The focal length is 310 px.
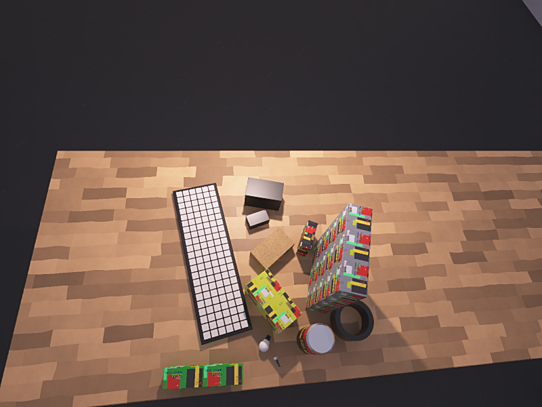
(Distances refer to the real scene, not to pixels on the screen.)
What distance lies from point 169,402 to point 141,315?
0.718 m

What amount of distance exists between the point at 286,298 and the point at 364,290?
24.0cm

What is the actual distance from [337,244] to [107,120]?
1.671m

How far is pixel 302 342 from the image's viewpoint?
0.734 m

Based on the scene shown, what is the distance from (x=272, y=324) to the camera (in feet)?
2.521

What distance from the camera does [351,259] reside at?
0.605 metres

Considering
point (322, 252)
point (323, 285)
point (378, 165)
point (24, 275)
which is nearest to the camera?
point (323, 285)

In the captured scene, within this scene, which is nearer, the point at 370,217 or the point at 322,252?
the point at 370,217

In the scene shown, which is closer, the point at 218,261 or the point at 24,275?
the point at 218,261

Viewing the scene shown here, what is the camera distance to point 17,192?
1.556m

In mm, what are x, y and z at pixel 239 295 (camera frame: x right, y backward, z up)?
(-83, -816, -241)

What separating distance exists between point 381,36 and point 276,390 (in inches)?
99.02

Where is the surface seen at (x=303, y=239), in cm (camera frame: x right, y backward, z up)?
(8.9, -84.2, -9.8)

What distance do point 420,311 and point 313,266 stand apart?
1.075 ft

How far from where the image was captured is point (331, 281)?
64.2 centimetres

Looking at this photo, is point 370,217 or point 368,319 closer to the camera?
point 370,217

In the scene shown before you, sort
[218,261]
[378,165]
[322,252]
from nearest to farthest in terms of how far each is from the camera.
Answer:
1. [322,252]
2. [218,261]
3. [378,165]

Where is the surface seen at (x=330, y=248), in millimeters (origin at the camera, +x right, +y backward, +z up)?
(137, -712, -103)

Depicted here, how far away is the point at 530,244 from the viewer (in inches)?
39.64

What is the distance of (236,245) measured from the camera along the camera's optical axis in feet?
2.917

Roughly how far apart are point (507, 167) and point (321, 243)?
0.827m

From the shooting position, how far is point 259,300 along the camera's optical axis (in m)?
0.757

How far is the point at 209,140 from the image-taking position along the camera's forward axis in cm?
182.4
